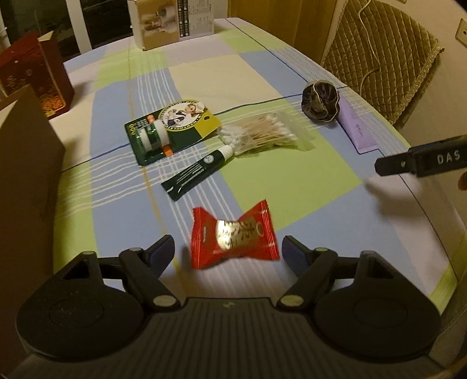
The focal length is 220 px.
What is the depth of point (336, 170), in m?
0.237
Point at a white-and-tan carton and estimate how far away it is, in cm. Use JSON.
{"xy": [172, 21], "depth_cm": 37.5}
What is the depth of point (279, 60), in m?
0.382
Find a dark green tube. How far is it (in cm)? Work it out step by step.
Pixel: (198, 173)
Endpoints: (166, 193), (233, 151)
Size in the image = sqrt((233 - 166)**2 + (193 - 151)**2) = 79 px
True size ~ 8.3 cm
Distance = focal length * true size / size in the image = 220 * 8.3 / 79 = 23.1 cm
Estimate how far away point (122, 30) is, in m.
1.175
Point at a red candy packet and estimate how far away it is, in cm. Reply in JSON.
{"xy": [233, 234], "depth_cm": 16.8}
